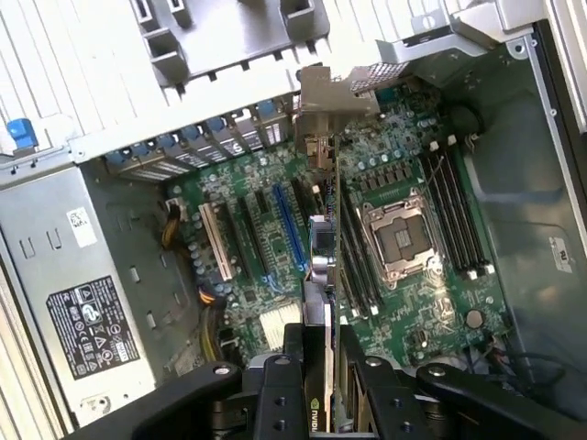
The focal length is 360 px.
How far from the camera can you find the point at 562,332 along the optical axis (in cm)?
33.0

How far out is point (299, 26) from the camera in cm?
38.8

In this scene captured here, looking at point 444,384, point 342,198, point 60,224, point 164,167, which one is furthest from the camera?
point 342,198

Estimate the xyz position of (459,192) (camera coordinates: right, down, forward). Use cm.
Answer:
(18.3, -3.5, 40.0)

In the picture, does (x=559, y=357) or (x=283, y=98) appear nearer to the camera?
(x=283, y=98)

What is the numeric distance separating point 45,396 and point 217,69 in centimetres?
34.8

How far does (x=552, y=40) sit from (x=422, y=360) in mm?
327

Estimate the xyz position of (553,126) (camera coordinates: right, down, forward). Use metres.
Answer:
(0.182, -0.068, 0.252)

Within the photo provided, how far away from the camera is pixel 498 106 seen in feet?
1.041

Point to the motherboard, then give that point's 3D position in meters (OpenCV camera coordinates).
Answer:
(417, 303), at (0.140, 0.090, 0.408)

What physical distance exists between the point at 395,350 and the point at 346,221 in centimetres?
15.9

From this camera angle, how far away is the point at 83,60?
410mm

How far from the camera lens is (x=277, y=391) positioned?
9.6 cm

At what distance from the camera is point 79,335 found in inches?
10.16

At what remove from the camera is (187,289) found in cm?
38.4

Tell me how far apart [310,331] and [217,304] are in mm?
203

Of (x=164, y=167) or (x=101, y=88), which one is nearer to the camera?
(x=164, y=167)

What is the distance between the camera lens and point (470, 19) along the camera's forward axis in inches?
9.85
